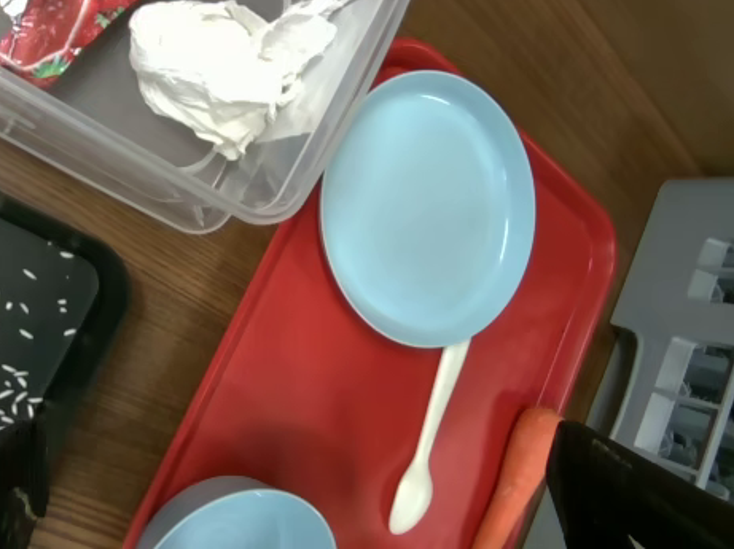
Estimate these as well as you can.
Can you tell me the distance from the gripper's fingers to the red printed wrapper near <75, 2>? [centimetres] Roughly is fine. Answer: 24 cm.
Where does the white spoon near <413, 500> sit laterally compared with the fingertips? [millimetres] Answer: Right by 80 mm.
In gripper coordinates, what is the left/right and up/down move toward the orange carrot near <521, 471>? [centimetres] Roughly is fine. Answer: Right by 17 cm, down by 25 cm.
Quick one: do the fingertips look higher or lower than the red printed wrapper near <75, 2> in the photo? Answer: Lower.
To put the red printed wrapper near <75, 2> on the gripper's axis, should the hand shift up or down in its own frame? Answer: Up.
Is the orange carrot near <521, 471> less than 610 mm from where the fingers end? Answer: Yes.
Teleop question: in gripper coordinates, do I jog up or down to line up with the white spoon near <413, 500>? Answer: Down.
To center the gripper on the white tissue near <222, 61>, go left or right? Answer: Left.
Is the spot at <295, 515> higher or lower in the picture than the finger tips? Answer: Lower.
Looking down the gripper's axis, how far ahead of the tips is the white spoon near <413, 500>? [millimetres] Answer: 184 mm.
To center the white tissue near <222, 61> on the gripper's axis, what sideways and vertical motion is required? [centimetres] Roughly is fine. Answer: Left by 4 cm, up by 5 cm.
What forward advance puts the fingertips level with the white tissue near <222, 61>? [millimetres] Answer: 187 mm.
